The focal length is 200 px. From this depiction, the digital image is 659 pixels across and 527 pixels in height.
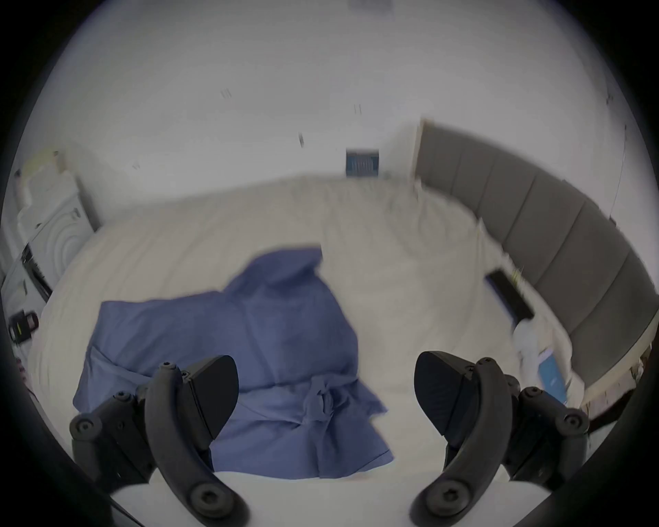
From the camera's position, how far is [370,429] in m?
0.19

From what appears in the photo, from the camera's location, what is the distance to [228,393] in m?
0.08

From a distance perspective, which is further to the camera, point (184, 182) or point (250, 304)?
point (184, 182)

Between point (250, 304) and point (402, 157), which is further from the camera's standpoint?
point (402, 157)

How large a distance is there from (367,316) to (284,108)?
3.010ft

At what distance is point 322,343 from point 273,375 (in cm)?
9.2

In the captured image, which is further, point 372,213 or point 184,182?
point 184,182

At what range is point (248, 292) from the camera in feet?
1.12

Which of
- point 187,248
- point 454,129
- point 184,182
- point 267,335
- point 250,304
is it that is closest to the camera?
point 267,335

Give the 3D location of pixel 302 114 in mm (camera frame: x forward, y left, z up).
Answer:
(722, 127, 689)

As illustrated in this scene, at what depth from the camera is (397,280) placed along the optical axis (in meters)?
0.40

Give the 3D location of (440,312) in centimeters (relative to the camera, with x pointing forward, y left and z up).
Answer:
(33.6, -21.8, -9.6)

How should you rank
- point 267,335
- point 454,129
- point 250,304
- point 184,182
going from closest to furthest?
point 267,335 → point 250,304 → point 454,129 → point 184,182

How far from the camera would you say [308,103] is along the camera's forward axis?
689mm

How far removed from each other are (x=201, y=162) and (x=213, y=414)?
110.6 centimetres

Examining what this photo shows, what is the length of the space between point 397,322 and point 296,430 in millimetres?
243

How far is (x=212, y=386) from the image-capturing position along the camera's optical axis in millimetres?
67

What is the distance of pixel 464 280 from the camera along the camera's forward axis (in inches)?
15.20

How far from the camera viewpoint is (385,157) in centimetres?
91.4

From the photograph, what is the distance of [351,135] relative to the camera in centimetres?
81.9

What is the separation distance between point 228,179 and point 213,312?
820 millimetres

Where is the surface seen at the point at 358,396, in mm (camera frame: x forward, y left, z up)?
(229, -39, -184)

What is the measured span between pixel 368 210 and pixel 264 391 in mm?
572
